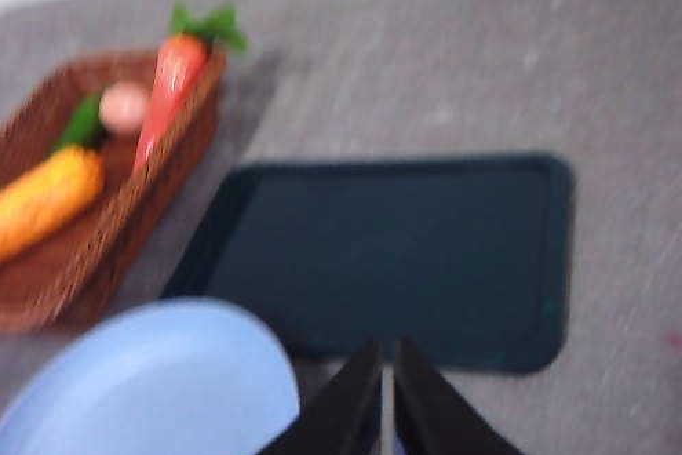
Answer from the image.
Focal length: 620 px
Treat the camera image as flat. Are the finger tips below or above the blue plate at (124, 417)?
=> above
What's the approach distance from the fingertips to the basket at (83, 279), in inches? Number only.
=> 9.6
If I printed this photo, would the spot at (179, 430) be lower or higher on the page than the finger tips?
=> lower
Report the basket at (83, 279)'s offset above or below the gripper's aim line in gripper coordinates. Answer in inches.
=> 4.4 down
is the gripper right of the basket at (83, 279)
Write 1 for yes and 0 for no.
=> 1
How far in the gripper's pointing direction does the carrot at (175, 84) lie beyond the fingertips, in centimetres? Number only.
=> 39.8
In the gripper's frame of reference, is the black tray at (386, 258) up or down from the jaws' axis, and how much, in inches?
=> 4.1 down
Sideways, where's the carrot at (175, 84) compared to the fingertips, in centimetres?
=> 16.8 to the left
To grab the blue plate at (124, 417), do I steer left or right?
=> left
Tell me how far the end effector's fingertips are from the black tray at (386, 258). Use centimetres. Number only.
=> 27.9
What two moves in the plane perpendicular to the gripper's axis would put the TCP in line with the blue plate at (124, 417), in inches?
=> 6.2 to the left; 7.3 down
